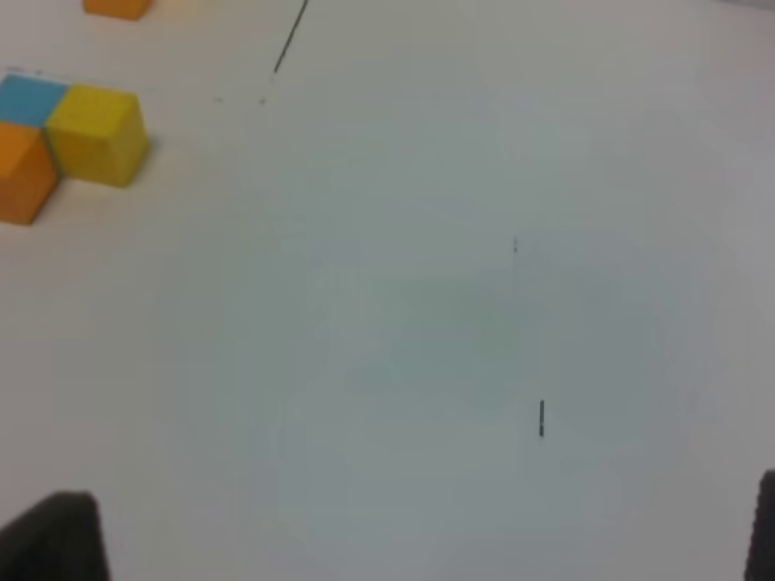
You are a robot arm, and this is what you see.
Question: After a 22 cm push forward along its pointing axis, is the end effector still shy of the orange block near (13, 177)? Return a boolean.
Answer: true

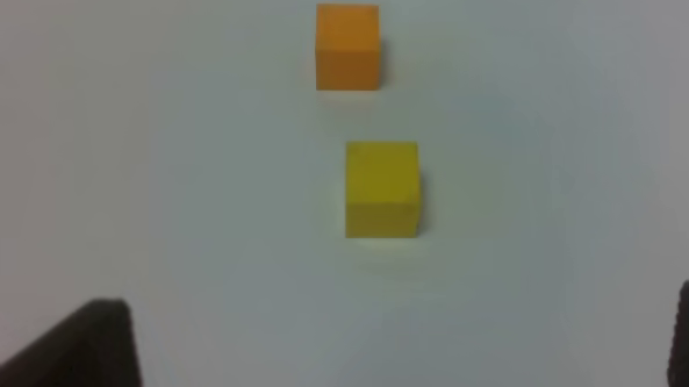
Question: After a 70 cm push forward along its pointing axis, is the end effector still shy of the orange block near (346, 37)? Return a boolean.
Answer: false

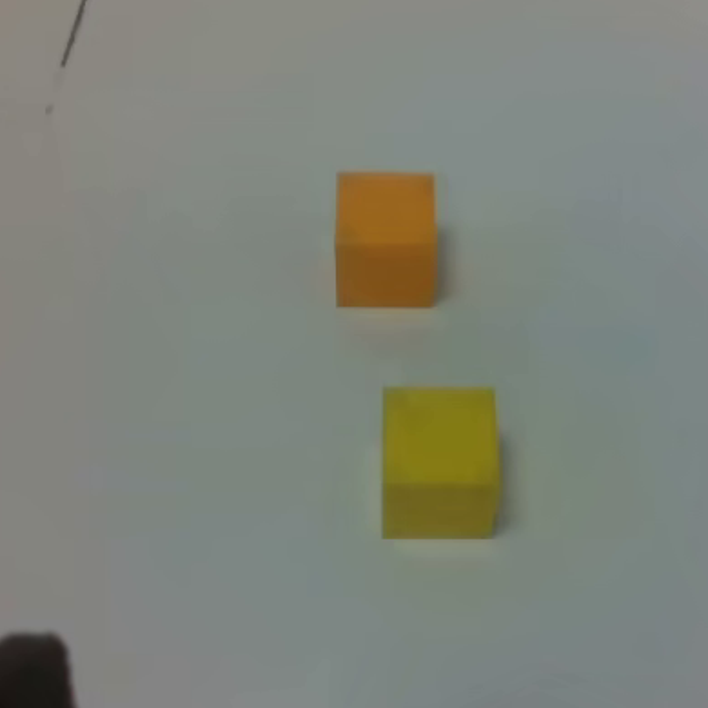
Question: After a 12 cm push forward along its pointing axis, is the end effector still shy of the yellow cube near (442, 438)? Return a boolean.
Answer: true

